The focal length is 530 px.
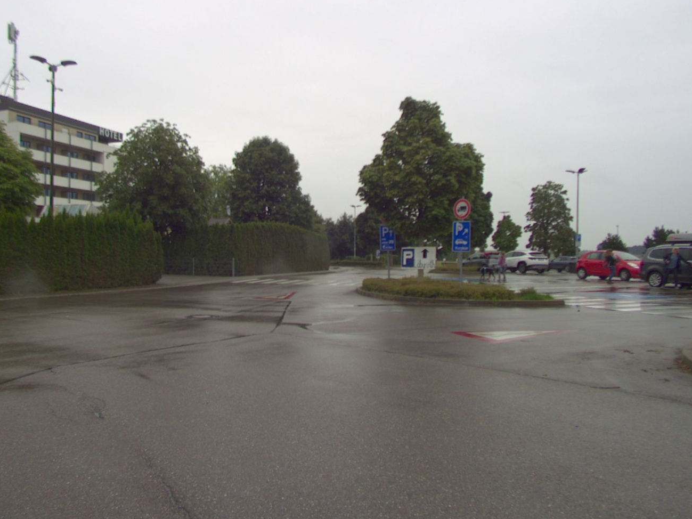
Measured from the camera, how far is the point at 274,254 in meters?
33.2

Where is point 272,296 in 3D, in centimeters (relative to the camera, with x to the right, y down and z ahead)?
(-257, 123, 1831)

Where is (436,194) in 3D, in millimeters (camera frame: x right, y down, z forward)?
(3187, -2287, 19655)

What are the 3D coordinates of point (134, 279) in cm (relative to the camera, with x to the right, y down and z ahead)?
(-906, 85, 2189)

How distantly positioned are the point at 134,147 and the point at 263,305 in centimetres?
1661

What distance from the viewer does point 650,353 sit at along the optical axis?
8123 millimetres

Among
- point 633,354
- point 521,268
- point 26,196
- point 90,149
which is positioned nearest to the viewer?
point 633,354

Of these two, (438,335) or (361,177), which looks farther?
(361,177)

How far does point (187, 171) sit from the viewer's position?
28.3m

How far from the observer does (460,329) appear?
34.3 ft

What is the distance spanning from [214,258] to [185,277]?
84.3 inches

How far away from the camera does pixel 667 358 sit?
769 cm

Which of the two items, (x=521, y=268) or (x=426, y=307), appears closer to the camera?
(x=426, y=307)

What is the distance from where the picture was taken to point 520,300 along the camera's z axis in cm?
1568

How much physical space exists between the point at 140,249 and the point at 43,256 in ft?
14.0

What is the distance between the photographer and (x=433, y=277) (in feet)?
65.4

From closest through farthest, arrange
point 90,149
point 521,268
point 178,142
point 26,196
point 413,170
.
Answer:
point 413,170 → point 26,196 → point 178,142 → point 521,268 → point 90,149

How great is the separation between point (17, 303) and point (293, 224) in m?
27.7

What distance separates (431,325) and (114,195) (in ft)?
79.8

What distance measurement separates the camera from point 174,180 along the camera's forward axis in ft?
91.9

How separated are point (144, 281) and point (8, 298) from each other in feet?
19.4

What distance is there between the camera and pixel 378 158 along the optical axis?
18.6 metres

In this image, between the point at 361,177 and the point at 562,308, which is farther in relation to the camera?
the point at 361,177
